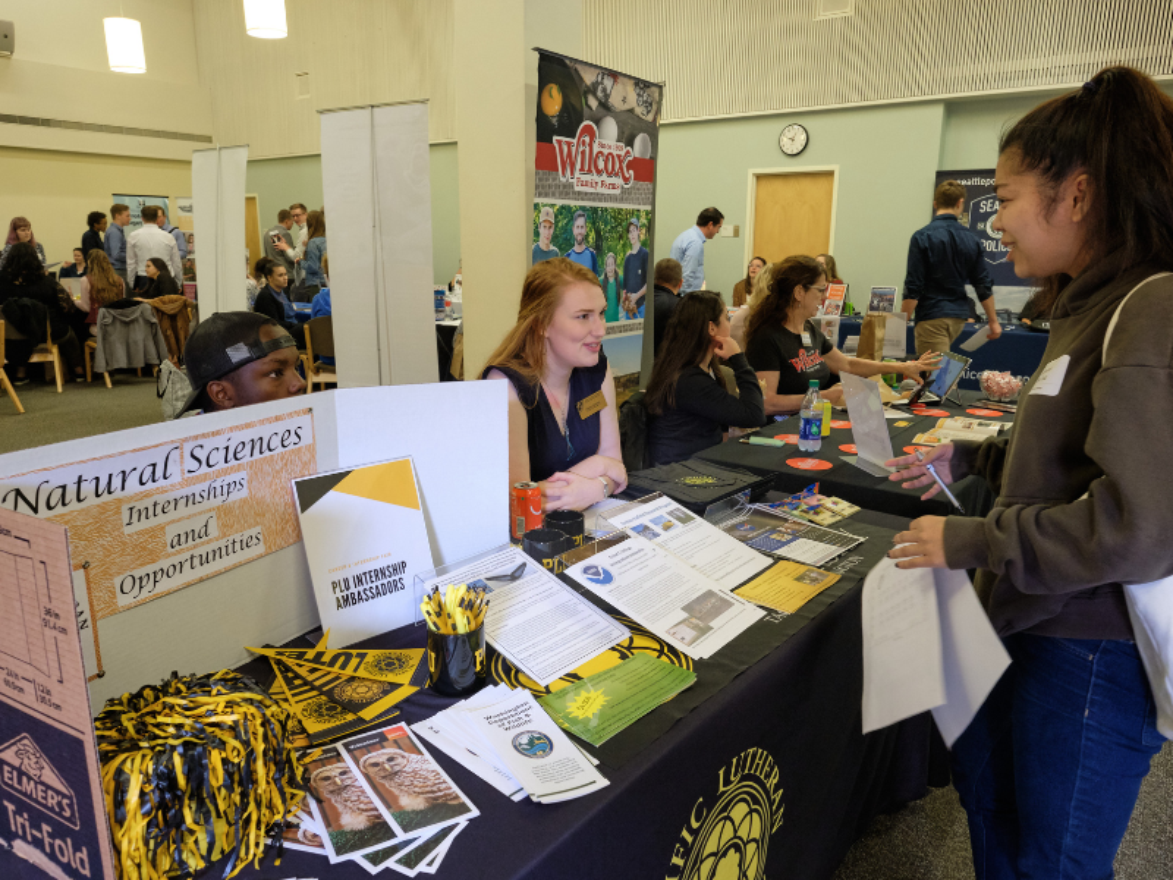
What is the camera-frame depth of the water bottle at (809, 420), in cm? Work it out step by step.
Edge pixels: (814, 379), (808, 452)
Physical size across the view ≈ 23.7 cm
Size in pixels = sqrt((814 - 808)^2 + (452 - 379)^2) = 73 px
Focal length ≈ 750 px
Distance from the camera = focal length * physical size / size in pixels = 750 * 23.7 / 73 = 243.5 cm
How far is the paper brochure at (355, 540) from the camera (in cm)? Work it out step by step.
Edge pixels: (351, 469), (385, 632)
Physical size across the view ≈ 25.8 cm
Size in pixels = sqrt((385 - 351)^2 + (632 - 469)^2) = 167 px
Distance from the camera = focal length * physical size / size in pixels = 750 * 25.8 / 167 = 115.9 cm
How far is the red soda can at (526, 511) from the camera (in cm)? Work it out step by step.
Edge pixels: (518, 482), (519, 541)
Physical size across the view ≈ 12.1 cm
Size in pixels = sqrt((519 - 518)^2 + (541 - 482)^2) = 59 px
Distance from the camera = focal length * physical size / size in pixels = 750 * 12.1 / 59 = 153.8 cm
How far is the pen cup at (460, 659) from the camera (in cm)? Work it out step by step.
Edge pixels: (483, 623), (436, 692)
Physical size across the view ≈ 11.1 cm
Size in pixels = sqrt((483 - 436)^2 + (692 - 623)^2) = 83 px
Distance from the camera = focal length * physical size / size in pixels = 750 * 11.1 / 83 = 100.3 cm
